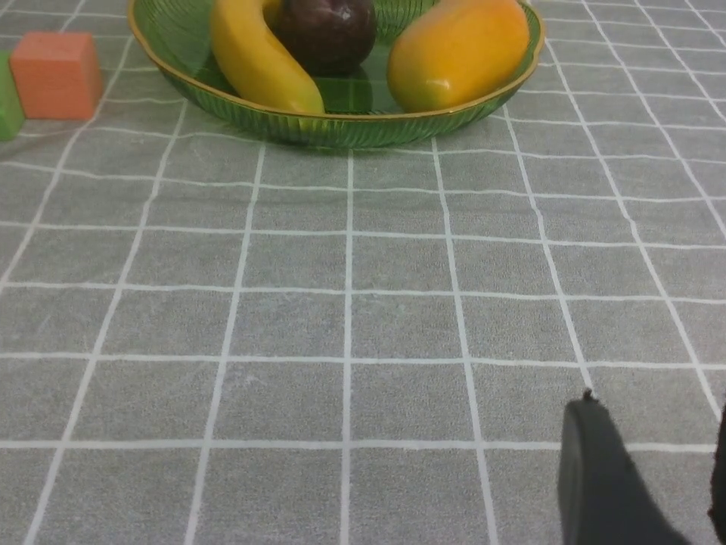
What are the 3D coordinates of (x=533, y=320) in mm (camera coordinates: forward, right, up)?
(298, 75, -21)

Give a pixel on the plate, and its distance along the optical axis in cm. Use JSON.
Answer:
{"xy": [352, 124], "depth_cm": 35.5}

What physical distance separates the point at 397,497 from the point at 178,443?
0.261 feet

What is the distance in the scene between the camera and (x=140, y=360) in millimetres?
271

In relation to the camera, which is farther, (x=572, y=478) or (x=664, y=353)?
(x=664, y=353)

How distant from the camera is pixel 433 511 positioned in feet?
0.759

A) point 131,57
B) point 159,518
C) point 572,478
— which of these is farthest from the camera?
point 131,57

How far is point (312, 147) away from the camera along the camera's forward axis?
0.382 metres

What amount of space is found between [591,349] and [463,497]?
0.303ft

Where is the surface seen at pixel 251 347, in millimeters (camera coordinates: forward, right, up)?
(278, -45, -30)

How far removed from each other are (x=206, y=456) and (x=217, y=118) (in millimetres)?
222

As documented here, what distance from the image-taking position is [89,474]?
0.235 m

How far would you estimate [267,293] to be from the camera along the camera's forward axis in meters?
0.301

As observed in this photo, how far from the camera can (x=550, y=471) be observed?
24.5 cm

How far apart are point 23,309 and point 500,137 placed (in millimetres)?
267

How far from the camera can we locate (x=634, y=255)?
33.4 cm

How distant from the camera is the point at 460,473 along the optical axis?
0.795 feet
